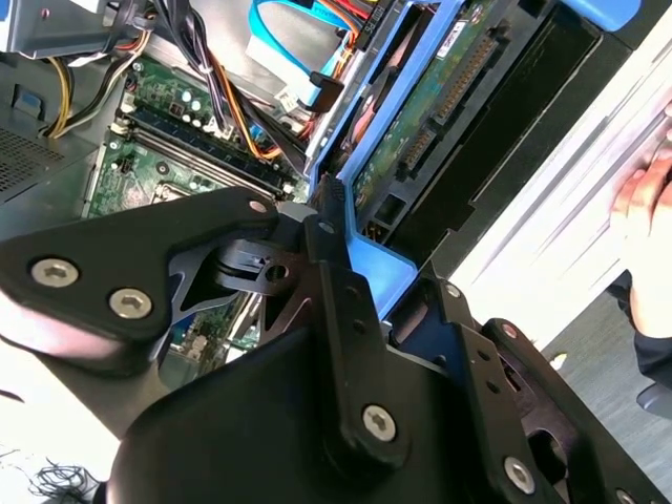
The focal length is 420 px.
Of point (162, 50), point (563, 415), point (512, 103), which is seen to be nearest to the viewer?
point (563, 415)

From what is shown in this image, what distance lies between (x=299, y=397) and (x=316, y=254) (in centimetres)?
4.2

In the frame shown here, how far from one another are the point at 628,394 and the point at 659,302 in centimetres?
165.7

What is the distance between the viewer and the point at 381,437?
0.062 metres

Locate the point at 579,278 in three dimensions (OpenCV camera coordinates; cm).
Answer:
(26.5, 3.2, 44.7)

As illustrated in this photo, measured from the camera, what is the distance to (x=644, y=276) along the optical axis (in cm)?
40.4

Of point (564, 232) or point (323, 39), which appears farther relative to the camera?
point (564, 232)

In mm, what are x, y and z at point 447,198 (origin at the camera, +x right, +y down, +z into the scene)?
(36, -16, 134)

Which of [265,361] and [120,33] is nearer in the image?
[265,361]

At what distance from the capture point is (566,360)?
1.627 meters

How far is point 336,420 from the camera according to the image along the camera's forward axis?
0.062 m

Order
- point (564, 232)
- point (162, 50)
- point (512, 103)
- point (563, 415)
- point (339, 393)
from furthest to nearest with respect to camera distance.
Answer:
point (564, 232), point (162, 50), point (512, 103), point (563, 415), point (339, 393)

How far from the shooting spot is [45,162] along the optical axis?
31.6cm

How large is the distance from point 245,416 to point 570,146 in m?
0.410

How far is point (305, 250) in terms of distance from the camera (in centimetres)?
10.7

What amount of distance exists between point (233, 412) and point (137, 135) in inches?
13.58

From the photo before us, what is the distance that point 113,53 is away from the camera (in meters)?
0.328

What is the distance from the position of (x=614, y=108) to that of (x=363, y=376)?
406mm

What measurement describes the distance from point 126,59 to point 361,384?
34.1 cm

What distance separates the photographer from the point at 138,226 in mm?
83

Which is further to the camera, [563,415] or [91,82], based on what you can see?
[91,82]

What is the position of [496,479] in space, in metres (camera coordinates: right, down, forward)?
(0.025, 0.036, 0.064)

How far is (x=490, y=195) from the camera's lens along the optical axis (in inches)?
8.45
